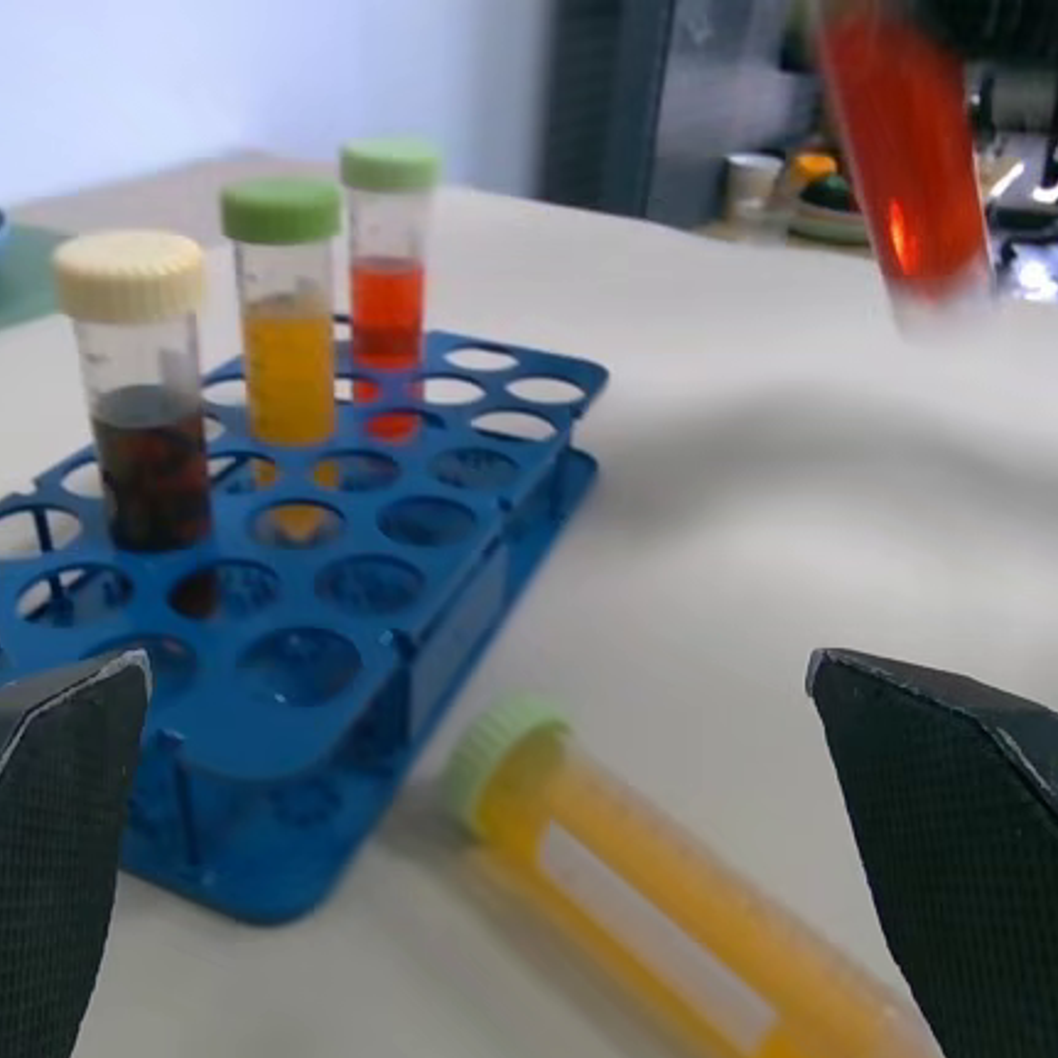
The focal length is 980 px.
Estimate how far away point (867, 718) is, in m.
0.091
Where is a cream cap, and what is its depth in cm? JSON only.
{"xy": [128, 276], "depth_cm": 21.0}
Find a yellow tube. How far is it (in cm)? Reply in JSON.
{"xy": [722, 963], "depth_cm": 18.1}
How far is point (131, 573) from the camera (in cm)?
24.4
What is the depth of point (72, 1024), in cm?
7.9
